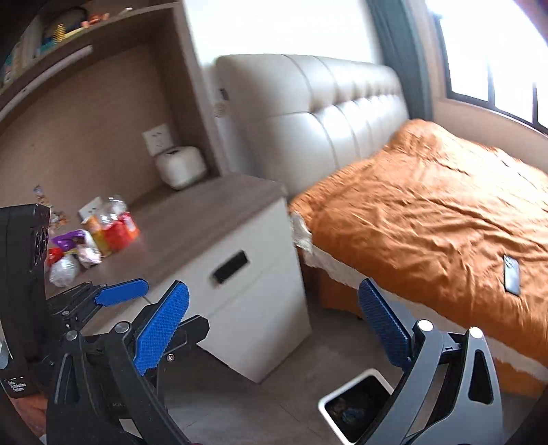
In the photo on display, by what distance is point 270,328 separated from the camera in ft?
1.860

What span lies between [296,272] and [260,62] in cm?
69.5

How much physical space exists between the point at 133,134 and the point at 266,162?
45.9 cm

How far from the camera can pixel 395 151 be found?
1.066 m

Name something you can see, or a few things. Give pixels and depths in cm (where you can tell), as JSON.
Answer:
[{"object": "padded cream headboard", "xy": [325, 113], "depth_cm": 76.5}, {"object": "dark phone", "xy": [511, 274]}, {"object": "white cabinet", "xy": [253, 284], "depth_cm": 44.9}]

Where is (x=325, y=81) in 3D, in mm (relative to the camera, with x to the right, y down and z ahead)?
(221, -605, 712)

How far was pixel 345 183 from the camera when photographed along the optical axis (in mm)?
804

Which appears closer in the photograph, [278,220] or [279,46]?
[278,220]

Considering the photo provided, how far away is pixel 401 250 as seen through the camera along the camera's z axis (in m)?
0.535

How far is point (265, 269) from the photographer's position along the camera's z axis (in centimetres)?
45.9

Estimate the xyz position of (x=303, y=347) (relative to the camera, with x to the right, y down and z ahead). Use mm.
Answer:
(140, 563, 844)

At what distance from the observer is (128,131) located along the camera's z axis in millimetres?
479

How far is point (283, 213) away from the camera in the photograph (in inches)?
17.32

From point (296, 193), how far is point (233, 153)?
26.4cm

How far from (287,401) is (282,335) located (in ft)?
1.197

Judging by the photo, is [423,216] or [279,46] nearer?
[423,216]

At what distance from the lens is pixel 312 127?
0.716 meters

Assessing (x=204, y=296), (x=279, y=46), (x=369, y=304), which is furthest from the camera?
(x=279, y=46)
